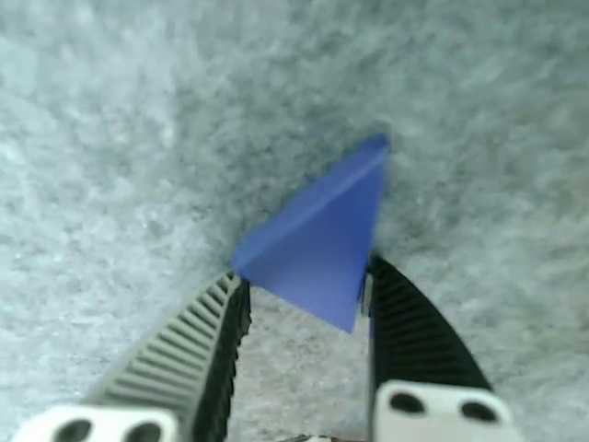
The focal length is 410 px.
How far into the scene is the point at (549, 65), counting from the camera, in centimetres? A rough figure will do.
8 centimetres.
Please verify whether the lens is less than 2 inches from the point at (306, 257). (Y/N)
N.
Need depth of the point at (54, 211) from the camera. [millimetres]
98 millimetres.
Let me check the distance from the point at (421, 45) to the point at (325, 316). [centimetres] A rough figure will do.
8 centimetres.
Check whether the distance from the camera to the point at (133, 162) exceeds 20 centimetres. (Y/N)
N.
